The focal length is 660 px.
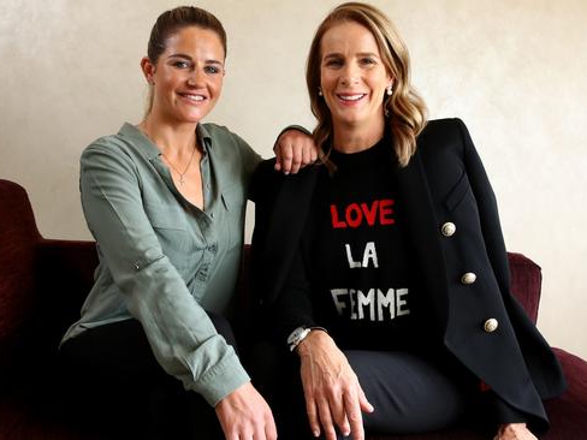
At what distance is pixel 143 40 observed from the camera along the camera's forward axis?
225cm

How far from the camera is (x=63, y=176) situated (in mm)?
2328

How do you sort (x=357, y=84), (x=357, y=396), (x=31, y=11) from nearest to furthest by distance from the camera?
(x=357, y=396) → (x=357, y=84) → (x=31, y=11)

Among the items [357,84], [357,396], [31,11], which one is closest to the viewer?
[357,396]

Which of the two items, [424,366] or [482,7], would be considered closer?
[424,366]

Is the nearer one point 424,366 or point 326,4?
point 424,366

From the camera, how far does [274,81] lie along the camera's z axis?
2262mm

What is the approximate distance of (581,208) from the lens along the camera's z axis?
94.0 inches

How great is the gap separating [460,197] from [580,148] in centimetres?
103

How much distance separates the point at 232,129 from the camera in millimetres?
2291

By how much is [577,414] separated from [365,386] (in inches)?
20.7

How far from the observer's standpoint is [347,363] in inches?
54.2

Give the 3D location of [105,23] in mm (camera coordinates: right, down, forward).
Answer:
(-639, -667, 2233)

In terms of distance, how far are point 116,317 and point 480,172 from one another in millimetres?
961

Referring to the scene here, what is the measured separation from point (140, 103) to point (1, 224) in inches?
28.7

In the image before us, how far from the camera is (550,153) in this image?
234cm

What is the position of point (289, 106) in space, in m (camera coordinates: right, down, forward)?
(-0.01, -0.40, 2.28)

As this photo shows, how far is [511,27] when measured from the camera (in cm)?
226

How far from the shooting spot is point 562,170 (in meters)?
2.35

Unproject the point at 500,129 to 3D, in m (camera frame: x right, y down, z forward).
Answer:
(0.74, -0.32, 2.32)

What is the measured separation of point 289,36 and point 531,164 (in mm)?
972

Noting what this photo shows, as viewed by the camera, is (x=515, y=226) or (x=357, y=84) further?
(x=515, y=226)

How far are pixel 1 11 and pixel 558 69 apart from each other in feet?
6.32
